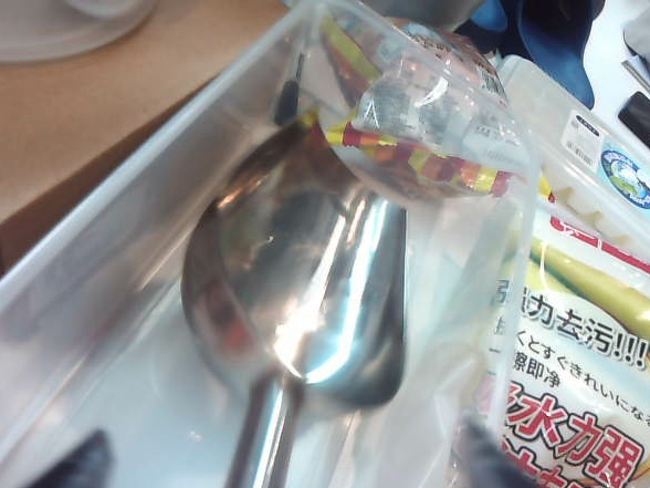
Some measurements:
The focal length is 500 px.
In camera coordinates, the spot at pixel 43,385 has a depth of 19.4 centimetres.
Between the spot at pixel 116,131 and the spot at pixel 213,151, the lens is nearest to the spot at pixel 116,131.
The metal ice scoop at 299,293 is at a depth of 19.8 centimetres.
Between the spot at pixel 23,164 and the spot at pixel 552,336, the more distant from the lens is the spot at pixel 552,336.
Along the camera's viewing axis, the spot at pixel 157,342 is 22.2 centimetres out.
